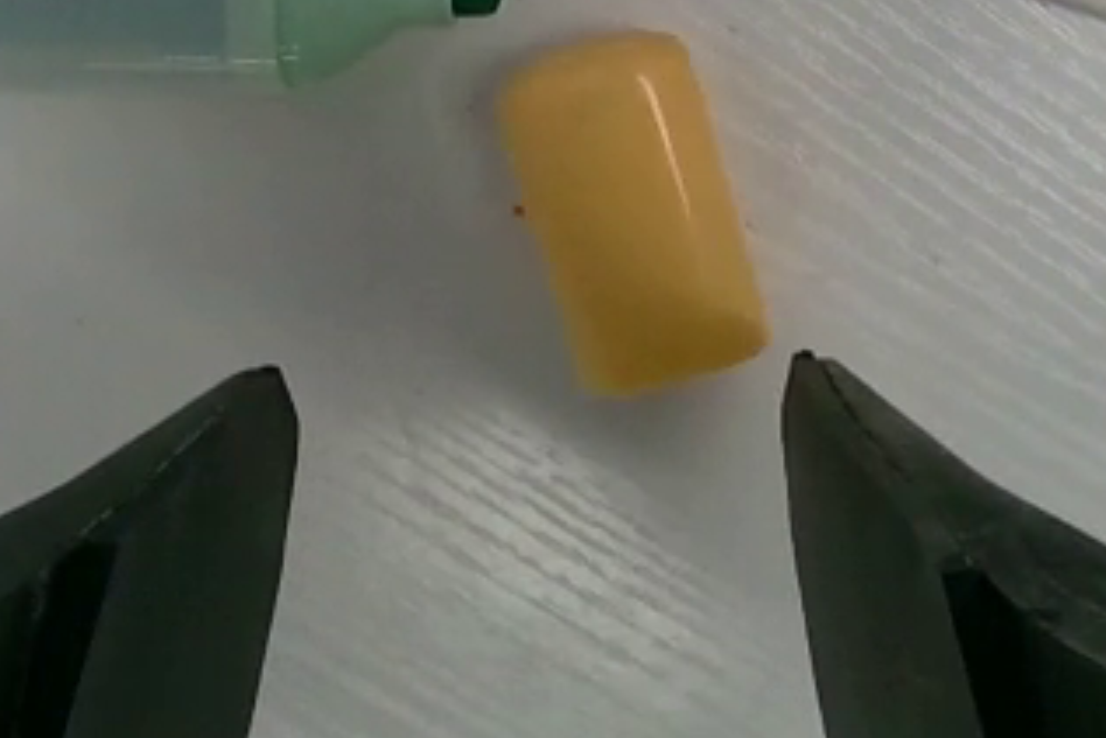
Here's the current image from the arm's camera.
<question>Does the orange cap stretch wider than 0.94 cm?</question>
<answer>yes</answer>
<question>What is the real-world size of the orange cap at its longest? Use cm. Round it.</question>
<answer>approximately 4 cm</answer>
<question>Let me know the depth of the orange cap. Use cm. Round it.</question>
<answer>approximately 16 cm</answer>
